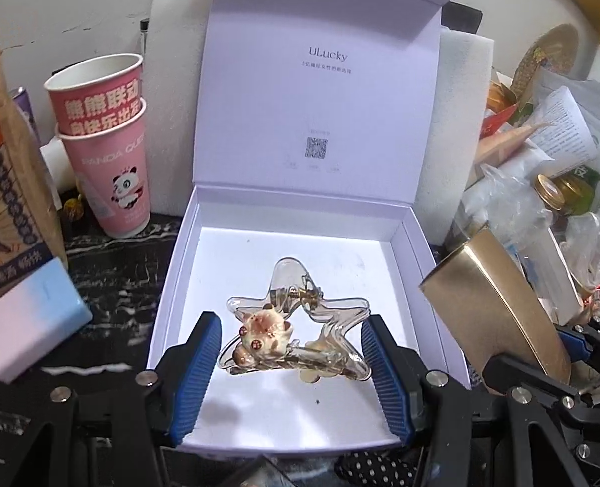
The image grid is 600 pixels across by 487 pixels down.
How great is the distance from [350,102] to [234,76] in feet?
0.350

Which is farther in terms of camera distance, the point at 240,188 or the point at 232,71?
the point at 240,188

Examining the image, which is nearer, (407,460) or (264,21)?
(407,460)

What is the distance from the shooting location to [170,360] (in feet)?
0.274

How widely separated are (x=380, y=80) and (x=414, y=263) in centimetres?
17.9

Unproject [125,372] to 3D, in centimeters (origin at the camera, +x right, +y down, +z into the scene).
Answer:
(-13.9, 10.5, 20.1)

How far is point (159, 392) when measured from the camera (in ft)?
0.231

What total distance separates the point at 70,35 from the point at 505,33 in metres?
0.841

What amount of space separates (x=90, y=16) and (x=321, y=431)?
1.906 feet

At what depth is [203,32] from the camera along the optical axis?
0.717 ft

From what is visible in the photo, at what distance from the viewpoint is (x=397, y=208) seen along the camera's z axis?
304 mm

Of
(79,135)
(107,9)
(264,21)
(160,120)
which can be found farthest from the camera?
(107,9)

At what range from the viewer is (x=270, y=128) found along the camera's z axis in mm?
260

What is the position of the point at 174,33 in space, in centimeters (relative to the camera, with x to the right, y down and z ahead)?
(-11.4, -19.4, 21.5)

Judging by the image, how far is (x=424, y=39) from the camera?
0.233 meters

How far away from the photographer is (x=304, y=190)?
0.943 feet

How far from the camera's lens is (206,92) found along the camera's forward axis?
240mm

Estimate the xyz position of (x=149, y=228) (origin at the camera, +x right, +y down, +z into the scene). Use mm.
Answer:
(-163, -16, 304)

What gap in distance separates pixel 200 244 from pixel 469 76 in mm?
325

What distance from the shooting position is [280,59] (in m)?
0.234

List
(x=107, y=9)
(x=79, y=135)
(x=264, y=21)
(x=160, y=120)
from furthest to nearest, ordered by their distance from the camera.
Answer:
(x=107, y=9), (x=160, y=120), (x=264, y=21), (x=79, y=135)

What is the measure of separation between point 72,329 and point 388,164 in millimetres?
330
